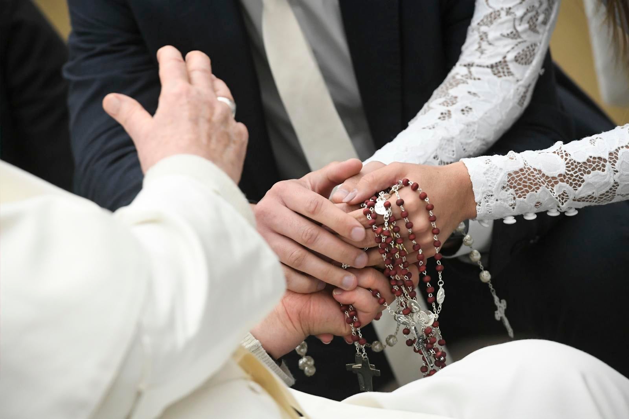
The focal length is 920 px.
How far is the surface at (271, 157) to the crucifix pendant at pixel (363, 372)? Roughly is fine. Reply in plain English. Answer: The real-world distance between the surface at (271, 157) and the crucifix pendant at pixel (363, 372) is approximately 337 mm.
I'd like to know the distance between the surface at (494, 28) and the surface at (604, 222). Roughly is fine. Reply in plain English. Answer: The surface at (604, 222) lies at a distance from the surface at (494, 28) of about 252 mm.
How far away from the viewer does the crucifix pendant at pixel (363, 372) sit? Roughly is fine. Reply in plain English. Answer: The crucifix pendant at pixel (363, 372) has a depth from the camera of 902 mm.
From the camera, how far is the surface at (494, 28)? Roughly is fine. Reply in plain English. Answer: The range from the camera to the surface at (494, 28) is 1040 mm.
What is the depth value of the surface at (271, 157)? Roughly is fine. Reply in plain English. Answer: In this image, the depth of the surface at (271, 157) is roughly 1132 mm.
